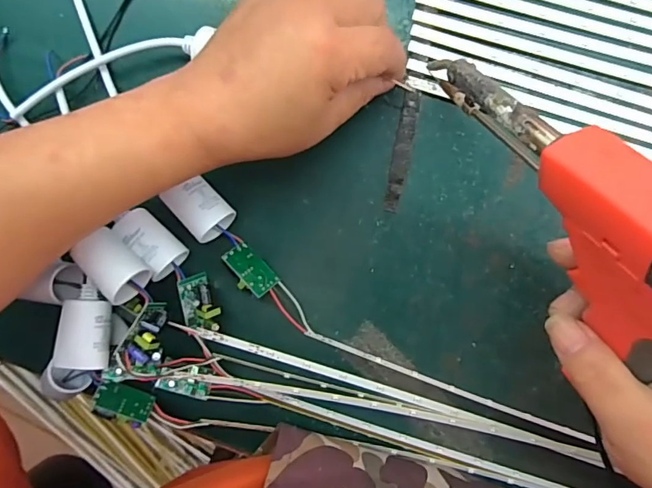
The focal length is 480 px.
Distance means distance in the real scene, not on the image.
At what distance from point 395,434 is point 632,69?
27.0 centimetres

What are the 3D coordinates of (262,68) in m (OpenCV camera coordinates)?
(-0.030, -0.083, 0.230)

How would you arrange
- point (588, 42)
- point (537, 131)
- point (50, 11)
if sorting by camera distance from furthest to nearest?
point (50, 11) → point (588, 42) → point (537, 131)

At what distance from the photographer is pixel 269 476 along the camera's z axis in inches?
10.24

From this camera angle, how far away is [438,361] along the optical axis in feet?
1.034

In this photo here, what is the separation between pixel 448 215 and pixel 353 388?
129 mm

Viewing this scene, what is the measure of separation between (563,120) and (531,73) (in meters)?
0.034

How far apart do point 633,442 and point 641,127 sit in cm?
18.0

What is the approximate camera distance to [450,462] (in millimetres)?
313

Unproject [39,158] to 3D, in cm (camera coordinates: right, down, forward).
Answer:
(-13.5, -4.0, 23.2)

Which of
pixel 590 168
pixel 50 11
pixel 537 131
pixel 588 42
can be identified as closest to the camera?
pixel 590 168

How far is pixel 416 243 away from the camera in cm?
31.0

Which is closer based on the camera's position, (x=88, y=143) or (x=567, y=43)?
(x=88, y=143)

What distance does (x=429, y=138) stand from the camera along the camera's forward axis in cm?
30.2

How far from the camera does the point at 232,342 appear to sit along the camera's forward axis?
32.5cm

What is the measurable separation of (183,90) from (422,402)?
23.6cm

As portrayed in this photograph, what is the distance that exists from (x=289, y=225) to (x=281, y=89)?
0.113m

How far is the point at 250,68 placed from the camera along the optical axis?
0.232 metres

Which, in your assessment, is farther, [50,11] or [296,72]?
[50,11]

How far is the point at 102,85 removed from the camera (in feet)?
1.093

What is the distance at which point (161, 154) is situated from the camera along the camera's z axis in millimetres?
240

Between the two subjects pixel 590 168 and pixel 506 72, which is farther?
pixel 506 72

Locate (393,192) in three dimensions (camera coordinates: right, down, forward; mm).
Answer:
(43, -33, 306)
